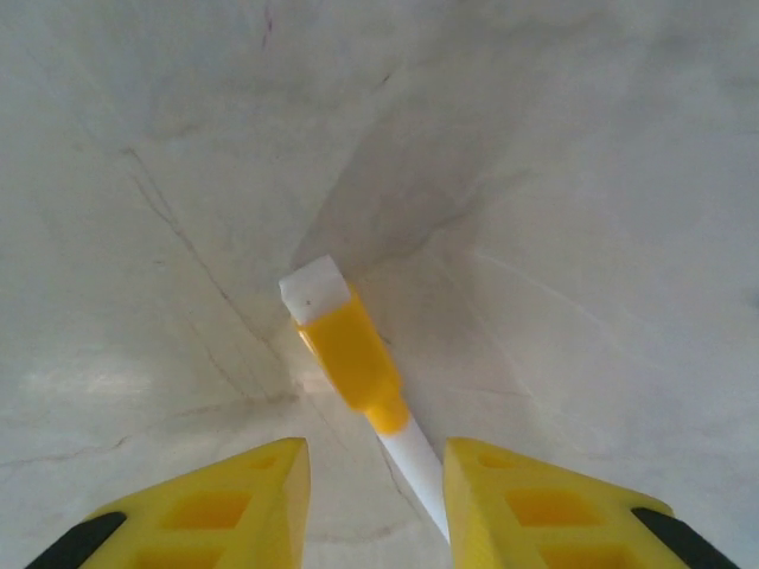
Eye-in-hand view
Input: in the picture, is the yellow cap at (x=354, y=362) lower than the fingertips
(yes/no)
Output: no
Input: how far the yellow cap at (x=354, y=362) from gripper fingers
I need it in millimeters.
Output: roughly 21 millimeters
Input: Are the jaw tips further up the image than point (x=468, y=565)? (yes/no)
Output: yes
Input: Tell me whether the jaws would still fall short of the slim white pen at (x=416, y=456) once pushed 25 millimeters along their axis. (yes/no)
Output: no
